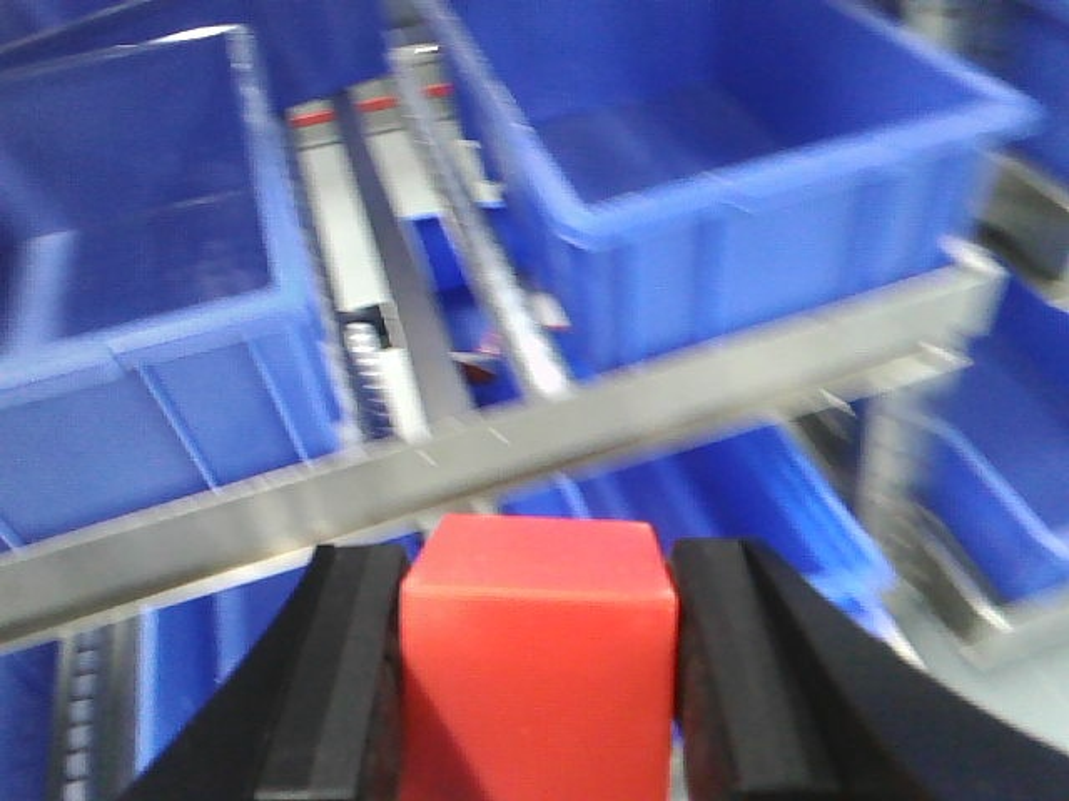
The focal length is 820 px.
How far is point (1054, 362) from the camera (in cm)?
128.9
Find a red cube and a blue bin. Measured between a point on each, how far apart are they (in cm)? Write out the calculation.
Red cube: pixel (540, 618), depth ≈ 9.7 cm
Blue bin: pixel (732, 151), depth ≈ 85.0 cm
Offset in the image plane ≈ 32.8 cm
Depth offset = 85.0 - 9.7 = 75.3 cm
Total distance = √(offset in the image plane² + depth offset²) = √(32.8² + 75.3²) = 82.1 cm
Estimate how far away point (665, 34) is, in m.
0.95
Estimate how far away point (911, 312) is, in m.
0.71
